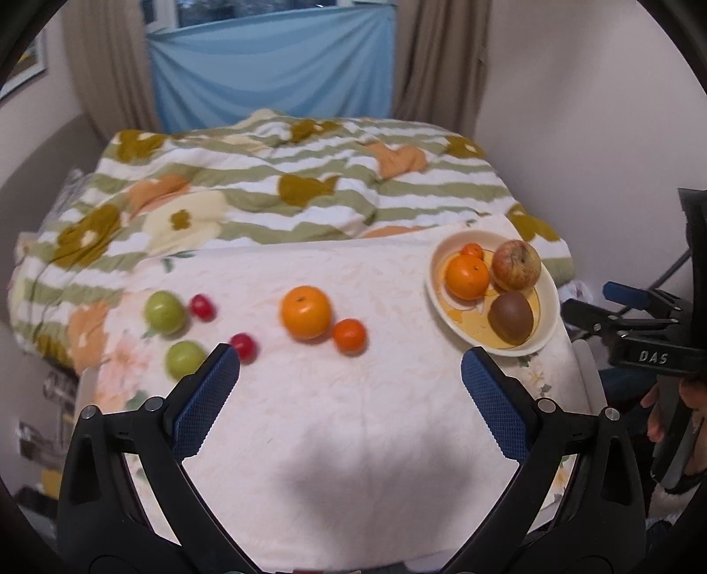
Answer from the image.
Query: Estimate the real-world distance between the cream plate at (548,309) and the striped flowered blanket at (283,190). In centimetres, please. Number only.
Result: 67.7
Query: Along the viewing direction, how far away is the surface at (263,456) (centimetres)? Number only.
Result: 21.2
Query: Give me the depth of the cream plate at (548,309). In centimetres, please. Number only.
Result: 29.9
Query: I want to know how far the striped flowered blanket at (283,190) is from the camera. In centimetres, please. Number only.
Result: 71.4
Query: Tell me: the surface at (406,300) or the small table at (336,442), which is nearer the camera?
Result: small table at (336,442)
